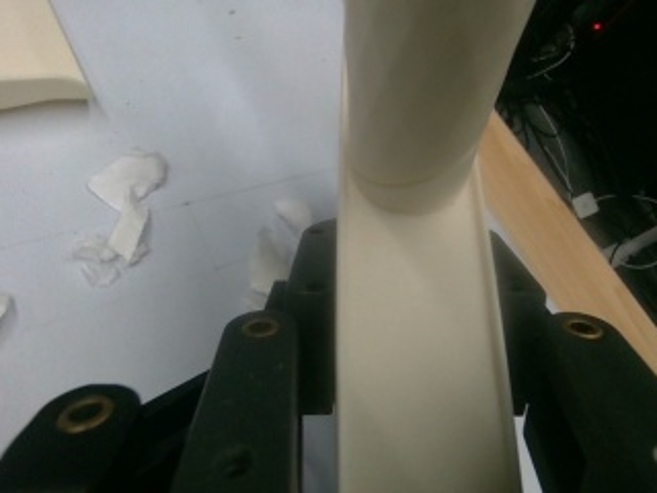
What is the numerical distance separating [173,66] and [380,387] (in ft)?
0.633

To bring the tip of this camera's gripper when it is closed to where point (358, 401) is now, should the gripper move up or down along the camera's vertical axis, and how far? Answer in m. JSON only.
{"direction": "down", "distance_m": 0.018}

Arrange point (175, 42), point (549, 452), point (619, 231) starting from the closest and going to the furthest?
point (549, 452)
point (175, 42)
point (619, 231)

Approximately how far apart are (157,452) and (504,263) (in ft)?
0.228

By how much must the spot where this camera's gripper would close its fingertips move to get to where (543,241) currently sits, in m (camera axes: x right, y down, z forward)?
(0.120, -0.010, 0.165)

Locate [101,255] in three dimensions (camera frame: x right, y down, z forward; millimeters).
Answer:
(-78, 3, 159)

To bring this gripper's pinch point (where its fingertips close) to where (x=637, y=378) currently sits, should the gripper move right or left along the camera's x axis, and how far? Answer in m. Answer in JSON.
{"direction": "right", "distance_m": 0.025}

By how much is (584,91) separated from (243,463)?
72.90 inches

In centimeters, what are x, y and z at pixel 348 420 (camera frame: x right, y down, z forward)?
(0.3, 2.7, 7.0)

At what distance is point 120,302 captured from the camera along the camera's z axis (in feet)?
0.503

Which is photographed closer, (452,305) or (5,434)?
(452,305)

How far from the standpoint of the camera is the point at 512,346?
77 mm

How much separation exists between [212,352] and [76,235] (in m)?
0.062

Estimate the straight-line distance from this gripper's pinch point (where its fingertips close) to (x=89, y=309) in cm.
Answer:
10.2

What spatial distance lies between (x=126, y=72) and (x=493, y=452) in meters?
0.206

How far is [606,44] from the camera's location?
1.449 meters

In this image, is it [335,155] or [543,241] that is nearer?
[335,155]

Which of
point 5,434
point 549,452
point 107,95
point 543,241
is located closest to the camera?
point 549,452

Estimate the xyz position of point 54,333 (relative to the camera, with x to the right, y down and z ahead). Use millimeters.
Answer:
(-84, 27, 142)

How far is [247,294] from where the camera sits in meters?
0.170

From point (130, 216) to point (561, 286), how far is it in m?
0.236

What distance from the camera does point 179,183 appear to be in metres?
0.183

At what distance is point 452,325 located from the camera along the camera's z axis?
76 millimetres

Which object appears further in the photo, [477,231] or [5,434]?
[5,434]

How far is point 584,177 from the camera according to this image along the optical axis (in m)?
1.498

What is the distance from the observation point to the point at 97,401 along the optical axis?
0.063 meters

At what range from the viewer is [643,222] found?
1350 mm
